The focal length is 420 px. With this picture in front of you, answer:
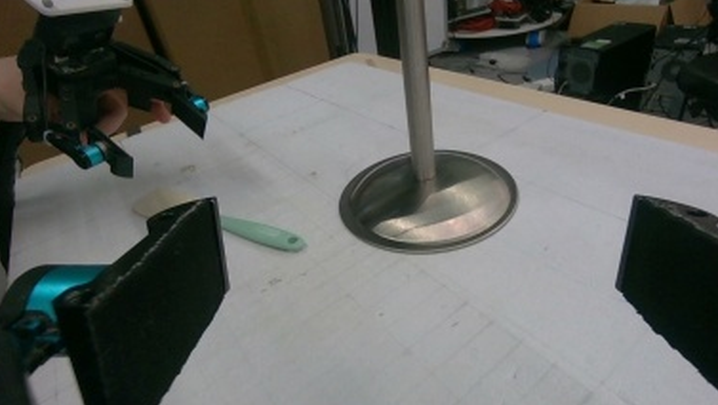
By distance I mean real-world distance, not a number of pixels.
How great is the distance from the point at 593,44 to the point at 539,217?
148.2cm

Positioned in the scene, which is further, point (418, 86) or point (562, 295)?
point (418, 86)

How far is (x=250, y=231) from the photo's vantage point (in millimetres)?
339

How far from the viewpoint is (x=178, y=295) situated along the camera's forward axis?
0.243 ft

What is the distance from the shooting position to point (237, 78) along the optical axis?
5.869ft

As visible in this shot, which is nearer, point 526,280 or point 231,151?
point 526,280

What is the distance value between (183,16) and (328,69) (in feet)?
3.893

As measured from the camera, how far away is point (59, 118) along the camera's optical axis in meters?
0.330

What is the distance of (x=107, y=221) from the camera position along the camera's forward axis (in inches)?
15.69

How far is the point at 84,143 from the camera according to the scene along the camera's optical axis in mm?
329

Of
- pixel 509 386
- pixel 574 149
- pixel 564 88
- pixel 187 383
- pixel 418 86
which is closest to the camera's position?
pixel 509 386

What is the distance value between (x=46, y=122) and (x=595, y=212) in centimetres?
42.0

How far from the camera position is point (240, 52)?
175.5 centimetres

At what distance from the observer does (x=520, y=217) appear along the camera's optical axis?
299mm

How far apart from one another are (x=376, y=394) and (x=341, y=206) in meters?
0.171

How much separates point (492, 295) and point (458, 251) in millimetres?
44

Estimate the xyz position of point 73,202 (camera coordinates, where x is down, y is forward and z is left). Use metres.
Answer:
(0.000, 0.447, 0.301)

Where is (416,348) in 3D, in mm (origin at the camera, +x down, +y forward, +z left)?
(79, 223, -31)

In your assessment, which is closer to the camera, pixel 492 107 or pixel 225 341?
pixel 225 341

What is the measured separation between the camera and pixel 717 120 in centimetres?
93.3

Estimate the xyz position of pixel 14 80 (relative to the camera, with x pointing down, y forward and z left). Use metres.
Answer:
(-0.099, 0.343, 0.278)

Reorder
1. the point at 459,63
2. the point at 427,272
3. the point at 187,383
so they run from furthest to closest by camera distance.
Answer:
1. the point at 459,63
2. the point at 427,272
3. the point at 187,383

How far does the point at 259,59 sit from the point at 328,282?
5.645ft
